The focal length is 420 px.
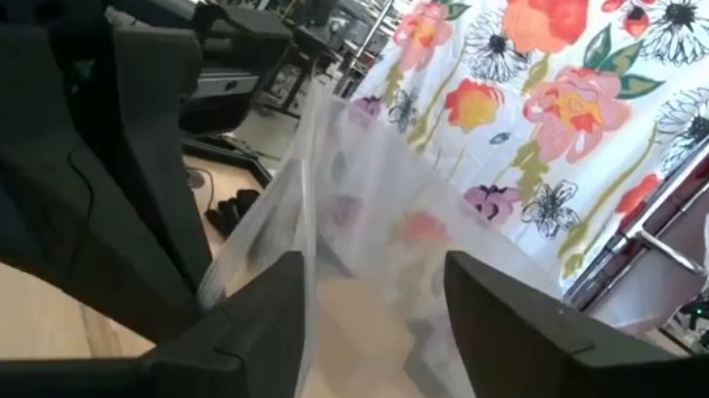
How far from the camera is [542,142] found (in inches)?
47.92

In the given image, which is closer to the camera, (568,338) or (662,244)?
(568,338)

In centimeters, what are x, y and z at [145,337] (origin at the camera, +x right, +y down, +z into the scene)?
(-4.9, 3.2, 9.7)

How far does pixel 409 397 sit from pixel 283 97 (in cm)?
485.5

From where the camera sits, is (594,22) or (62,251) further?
(594,22)

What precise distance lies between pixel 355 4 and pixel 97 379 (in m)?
5.344

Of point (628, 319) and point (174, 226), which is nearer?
point (174, 226)

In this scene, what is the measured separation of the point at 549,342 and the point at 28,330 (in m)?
0.351

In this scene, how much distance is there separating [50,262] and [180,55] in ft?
0.210

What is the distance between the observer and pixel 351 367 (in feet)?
1.343

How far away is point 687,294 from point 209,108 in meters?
1.526

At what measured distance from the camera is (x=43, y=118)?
0.292 ft

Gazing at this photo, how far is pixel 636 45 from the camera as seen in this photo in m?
1.104

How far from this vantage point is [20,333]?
0.938 ft

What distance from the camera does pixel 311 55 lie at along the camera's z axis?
4.971 meters

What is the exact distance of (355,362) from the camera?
409 millimetres

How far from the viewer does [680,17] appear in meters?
1.052

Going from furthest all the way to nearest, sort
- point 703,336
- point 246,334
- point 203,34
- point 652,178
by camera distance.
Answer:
point 703,336 > point 652,178 > point 203,34 > point 246,334

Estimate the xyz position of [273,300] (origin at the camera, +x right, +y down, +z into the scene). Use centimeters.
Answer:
(-1.5, 1.8, 7.6)

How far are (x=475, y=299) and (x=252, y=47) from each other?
0.381ft

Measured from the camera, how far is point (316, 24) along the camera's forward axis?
4.870m

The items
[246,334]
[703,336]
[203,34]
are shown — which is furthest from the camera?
[703,336]

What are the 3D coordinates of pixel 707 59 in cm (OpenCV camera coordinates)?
(81.7, -32.4, 100.5)
